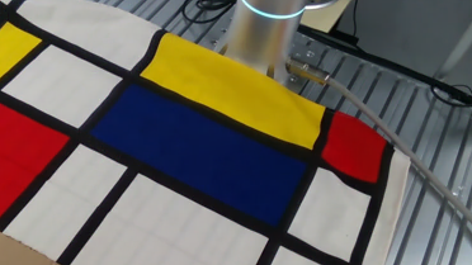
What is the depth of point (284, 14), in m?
1.015
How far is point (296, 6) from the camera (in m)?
1.010
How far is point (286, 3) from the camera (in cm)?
99.6
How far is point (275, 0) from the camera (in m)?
0.993
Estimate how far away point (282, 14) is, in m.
1.014
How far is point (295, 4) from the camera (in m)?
1.003
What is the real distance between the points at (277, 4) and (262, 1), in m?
0.027
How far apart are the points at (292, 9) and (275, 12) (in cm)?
3.0
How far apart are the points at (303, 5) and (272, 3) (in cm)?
6.6
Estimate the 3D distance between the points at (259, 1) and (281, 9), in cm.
4.0
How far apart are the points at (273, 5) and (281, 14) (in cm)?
2.3
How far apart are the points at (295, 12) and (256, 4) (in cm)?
6.9
